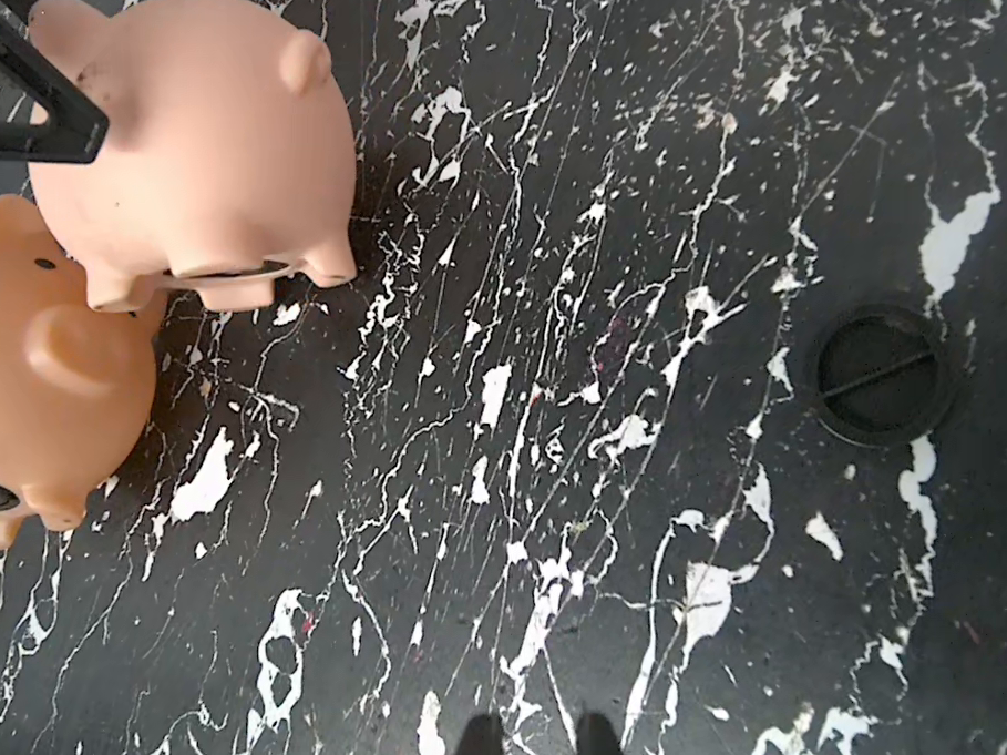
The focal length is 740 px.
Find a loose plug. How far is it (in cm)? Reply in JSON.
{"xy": [874, 376], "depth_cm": 19.3}
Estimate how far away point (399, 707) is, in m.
0.241
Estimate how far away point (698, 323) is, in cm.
22.6
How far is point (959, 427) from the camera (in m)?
0.185
